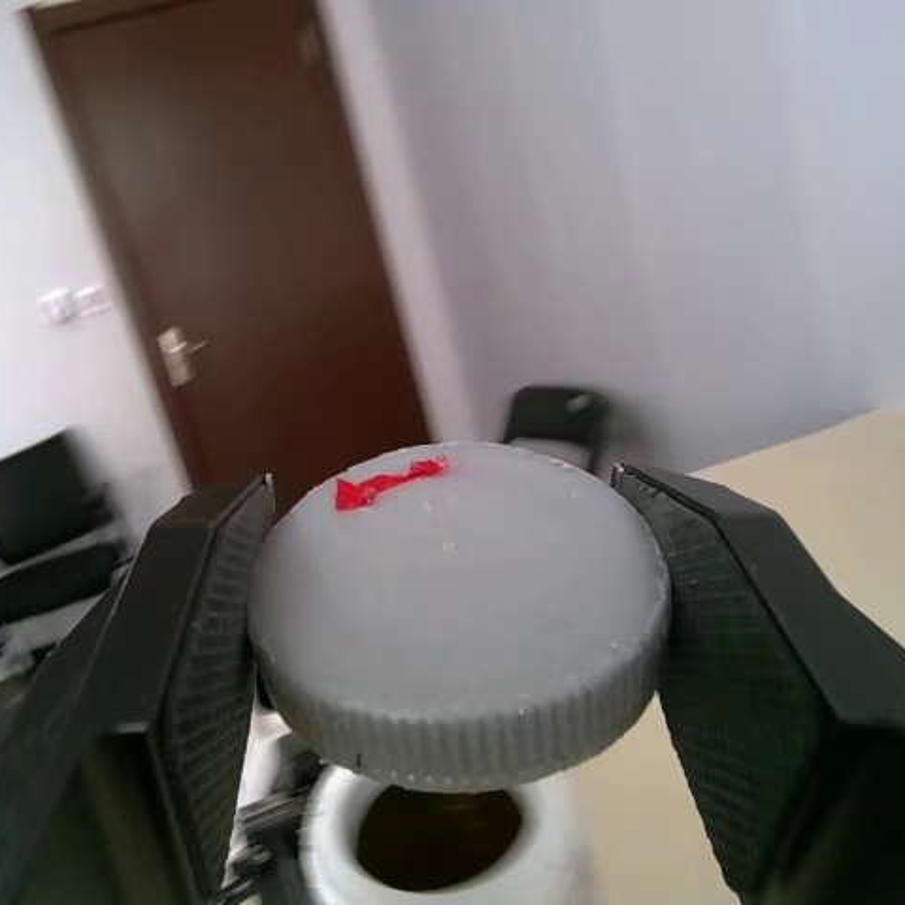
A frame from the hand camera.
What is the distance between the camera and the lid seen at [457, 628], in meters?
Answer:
Its depth is about 0.078 m.
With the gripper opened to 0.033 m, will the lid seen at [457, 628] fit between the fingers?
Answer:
no
